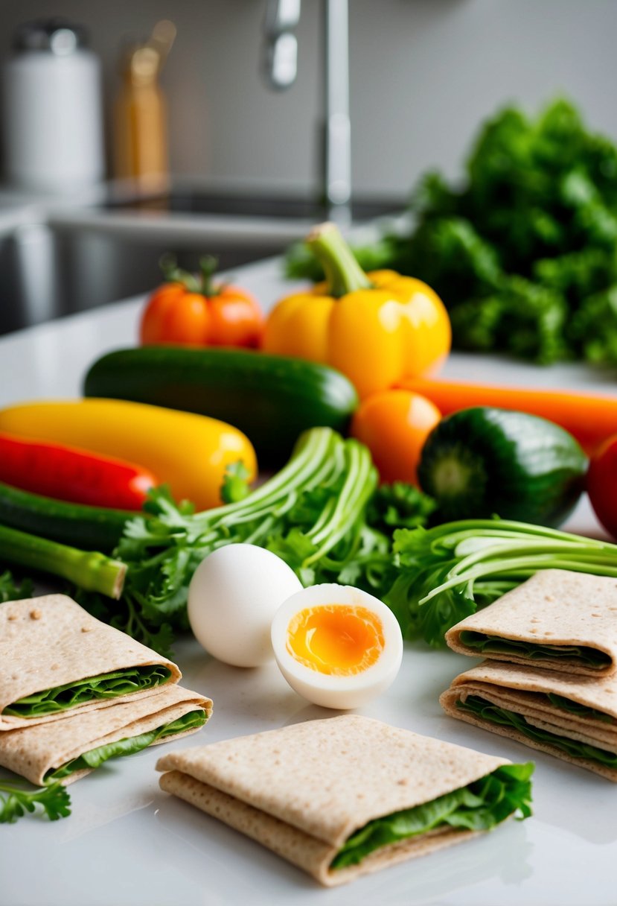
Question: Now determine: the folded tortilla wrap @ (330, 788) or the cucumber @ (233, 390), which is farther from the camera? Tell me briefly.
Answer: The cucumber, by depth.

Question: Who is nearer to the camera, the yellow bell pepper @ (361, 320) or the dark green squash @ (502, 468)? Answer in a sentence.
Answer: That would be the dark green squash.

